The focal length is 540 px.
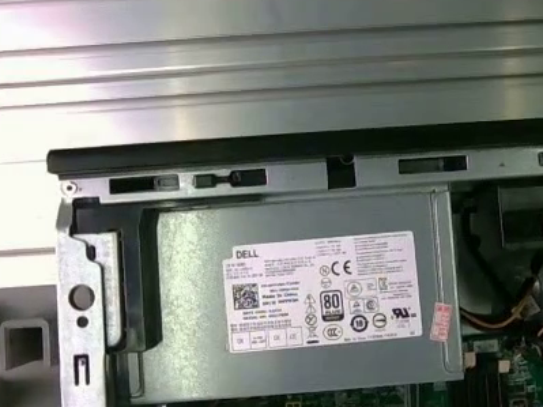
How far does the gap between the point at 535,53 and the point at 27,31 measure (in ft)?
1.191

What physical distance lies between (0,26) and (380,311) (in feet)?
1.139

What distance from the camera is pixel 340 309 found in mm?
213

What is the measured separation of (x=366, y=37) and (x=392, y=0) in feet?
0.109

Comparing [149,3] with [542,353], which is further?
[149,3]

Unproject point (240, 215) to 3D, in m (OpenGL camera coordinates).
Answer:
(-0.012, -0.005, -0.219)

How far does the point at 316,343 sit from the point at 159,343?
6.2 cm

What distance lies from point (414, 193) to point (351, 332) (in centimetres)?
6.1

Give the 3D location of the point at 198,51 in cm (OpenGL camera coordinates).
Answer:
(-5.1, 10.8, -39.2)

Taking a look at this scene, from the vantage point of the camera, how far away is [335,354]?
0.212 meters

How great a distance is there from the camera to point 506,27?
1.237 ft

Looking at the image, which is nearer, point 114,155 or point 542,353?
point 114,155

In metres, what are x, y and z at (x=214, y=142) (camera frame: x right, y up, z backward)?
(-0.022, 0.023, -0.212)

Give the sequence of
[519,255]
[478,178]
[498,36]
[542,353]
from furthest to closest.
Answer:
[498,36], [519,255], [542,353], [478,178]

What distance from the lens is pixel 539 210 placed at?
8.43 inches

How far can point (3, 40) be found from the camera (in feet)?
1.326

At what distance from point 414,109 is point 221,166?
21.1 centimetres

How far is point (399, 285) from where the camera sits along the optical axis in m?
0.212

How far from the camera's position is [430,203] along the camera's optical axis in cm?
21.4

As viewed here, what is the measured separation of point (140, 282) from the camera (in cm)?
21.1

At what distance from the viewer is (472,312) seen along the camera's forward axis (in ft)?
1.151

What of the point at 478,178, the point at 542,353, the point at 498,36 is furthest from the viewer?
the point at 498,36

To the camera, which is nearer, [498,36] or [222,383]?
[222,383]
